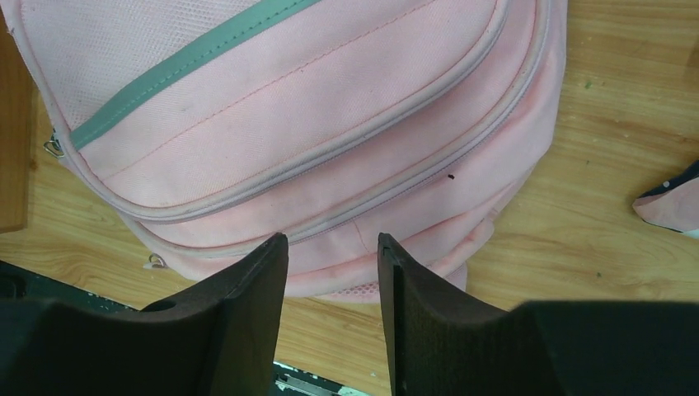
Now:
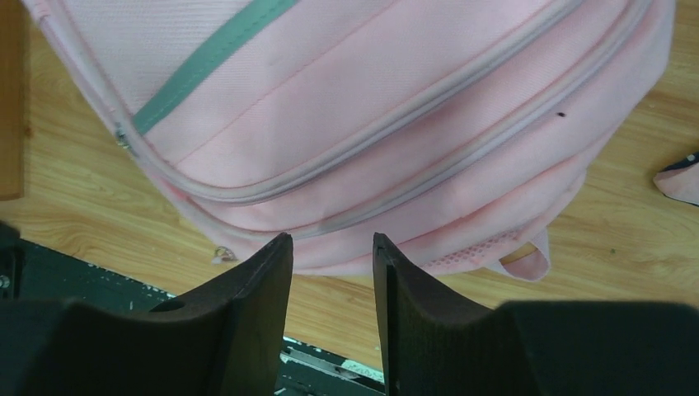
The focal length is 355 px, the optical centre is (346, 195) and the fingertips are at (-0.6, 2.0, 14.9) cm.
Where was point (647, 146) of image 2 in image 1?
[625, 173]
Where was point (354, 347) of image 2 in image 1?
[351, 374]
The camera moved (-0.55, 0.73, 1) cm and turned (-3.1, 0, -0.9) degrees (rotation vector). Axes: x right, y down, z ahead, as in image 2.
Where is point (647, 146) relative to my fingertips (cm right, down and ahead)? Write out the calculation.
Same point in image 1: (625, 173)
Lens distortion: small
Corrected for the turn = (625, 173) rotated by (3.1, 0, 0.9) degrees = (627, 158)
Parallax in x = 627 − 647 = -20 px
Pixels from centre = 627 − 346 = 281 px
Depth = (focal length × move right − pixels from centre × move ahead) / parallax = (355 × (-0.55) − 281 × 1) / (-20) = (-195.25 − 281) / (-20) = -476.25 / (-20) = 23.8 cm
Right of the camera ≈ 20.5 cm
Down from the camera ≈ -3.4 cm
From the fingertips = (right, down, depth) − fingertips = (20.5, -3.4, 23.8) − (-0.6, 2.0, 14.9) = (21.1, -5.4, 8.9) cm
Between the fingers? no
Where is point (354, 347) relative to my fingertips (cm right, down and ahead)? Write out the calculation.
Same point in image 1: (351, 374)
Lens distortion: small
Corrected for the turn = (351, 374) rotated by (3.1, 0, 0.9) degrees = (348, 351)
Parallax in x = 348 − 354 = -6 px, too small to triangulate
Depth ≈ 30.3 cm
Right of the camera = (x − centre x) × depth / focal length = (354 − 346) × 30.3 / 355 = 0.7 cm
Down from the camera = (y − centre y) × depth / focal length = (347 − 195) × 30.3 / 355 = 13.0 cm
From the fingertips = (right, down, depth) − fingertips = (0.7, 13.0, 30.3) − (-0.6, 2.0, 14.9) = (1.3, 11.0, 15.4) cm
Between the fingers? no
